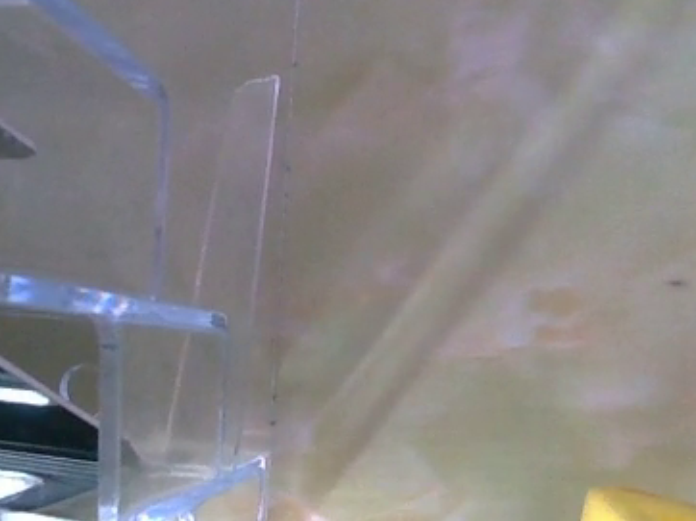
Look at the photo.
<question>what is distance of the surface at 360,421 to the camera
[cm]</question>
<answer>Depth: 11.7 centimeters.</answer>
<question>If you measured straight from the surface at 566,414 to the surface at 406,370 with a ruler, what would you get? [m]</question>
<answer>Roughly 0.024 meters in a straight line.</answer>
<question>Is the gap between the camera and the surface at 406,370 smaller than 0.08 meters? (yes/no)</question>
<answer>No</answer>
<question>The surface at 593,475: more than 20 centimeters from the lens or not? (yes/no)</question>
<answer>No</answer>
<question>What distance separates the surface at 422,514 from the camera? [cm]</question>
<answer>11.6 centimeters.</answer>
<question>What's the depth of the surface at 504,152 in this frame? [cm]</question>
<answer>It's 11.1 centimeters away.</answer>
